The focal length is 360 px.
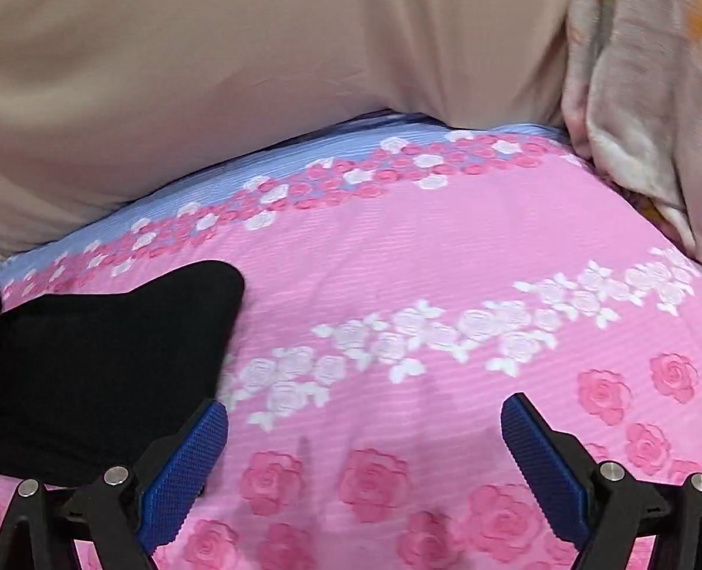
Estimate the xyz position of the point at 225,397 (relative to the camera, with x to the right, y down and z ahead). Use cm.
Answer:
(-8.5, 7.5, 22.7)

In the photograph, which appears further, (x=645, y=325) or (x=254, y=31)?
(x=254, y=31)

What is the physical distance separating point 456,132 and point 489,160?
0.342 feet

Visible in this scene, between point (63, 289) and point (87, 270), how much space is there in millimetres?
53

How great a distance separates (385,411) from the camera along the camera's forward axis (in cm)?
19.9

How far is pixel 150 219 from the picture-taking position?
50.7cm

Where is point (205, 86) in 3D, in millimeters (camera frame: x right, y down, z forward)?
(-190, -259, 396)

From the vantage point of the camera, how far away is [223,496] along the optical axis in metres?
0.17

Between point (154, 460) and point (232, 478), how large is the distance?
0.12 m

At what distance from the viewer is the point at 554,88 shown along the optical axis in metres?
0.40

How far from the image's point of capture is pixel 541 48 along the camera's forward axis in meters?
0.36

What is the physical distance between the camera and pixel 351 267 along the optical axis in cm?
30.9

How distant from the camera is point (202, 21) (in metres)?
0.33

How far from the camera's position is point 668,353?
0.17 m

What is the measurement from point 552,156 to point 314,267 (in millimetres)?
336

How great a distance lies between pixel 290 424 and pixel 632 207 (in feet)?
1.30

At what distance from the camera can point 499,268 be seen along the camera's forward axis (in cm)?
27.1

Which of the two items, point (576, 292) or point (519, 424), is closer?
point (519, 424)

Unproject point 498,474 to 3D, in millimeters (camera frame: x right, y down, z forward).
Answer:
(74, 95, 155)

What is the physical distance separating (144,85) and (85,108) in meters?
0.10

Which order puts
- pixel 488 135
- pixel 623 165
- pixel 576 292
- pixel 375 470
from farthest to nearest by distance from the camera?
pixel 488 135
pixel 623 165
pixel 576 292
pixel 375 470

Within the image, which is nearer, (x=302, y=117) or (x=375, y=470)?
(x=375, y=470)

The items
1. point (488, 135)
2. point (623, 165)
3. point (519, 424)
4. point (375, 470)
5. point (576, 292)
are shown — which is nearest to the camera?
point (519, 424)
